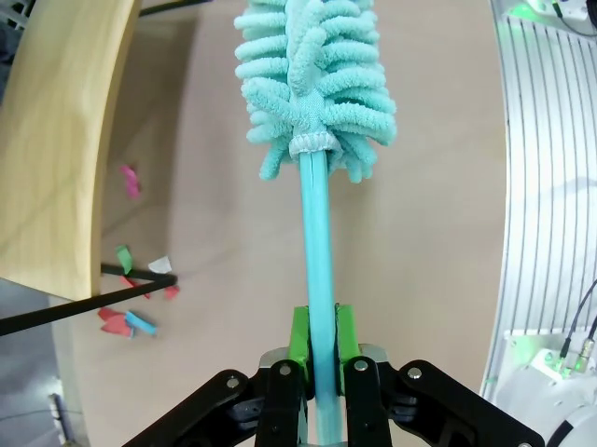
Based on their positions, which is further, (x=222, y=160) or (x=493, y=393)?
(x=493, y=393)

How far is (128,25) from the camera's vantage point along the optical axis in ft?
0.801

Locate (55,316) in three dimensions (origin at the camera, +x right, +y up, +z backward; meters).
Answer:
(-0.180, -0.064, -0.196)

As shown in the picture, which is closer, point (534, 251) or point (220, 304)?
point (220, 304)

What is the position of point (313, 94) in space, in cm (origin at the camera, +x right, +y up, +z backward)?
(0.4, 4.9, -11.6)

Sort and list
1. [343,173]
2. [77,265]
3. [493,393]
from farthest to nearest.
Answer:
1. [493,393]
2. [343,173]
3. [77,265]

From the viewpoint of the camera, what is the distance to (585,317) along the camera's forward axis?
447 mm

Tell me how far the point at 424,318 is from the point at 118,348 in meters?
0.413

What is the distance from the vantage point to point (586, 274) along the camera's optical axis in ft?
1.483

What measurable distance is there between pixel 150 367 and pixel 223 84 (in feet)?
1.282

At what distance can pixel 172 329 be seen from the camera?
15.89 inches

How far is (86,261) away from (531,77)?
0.707 m

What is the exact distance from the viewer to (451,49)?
0.358 metres

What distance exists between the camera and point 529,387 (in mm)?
409

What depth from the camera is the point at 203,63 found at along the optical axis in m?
0.400

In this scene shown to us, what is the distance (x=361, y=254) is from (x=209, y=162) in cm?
21.1

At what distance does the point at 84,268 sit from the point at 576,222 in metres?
0.703

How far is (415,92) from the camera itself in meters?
0.365

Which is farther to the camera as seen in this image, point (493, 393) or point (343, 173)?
point (493, 393)

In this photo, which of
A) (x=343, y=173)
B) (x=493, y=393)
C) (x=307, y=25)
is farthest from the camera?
(x=493, y=393)

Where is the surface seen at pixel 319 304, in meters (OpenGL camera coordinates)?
(0.006, -0.027, -0.121)

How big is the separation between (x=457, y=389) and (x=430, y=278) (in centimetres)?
29.3

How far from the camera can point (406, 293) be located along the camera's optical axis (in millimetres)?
366
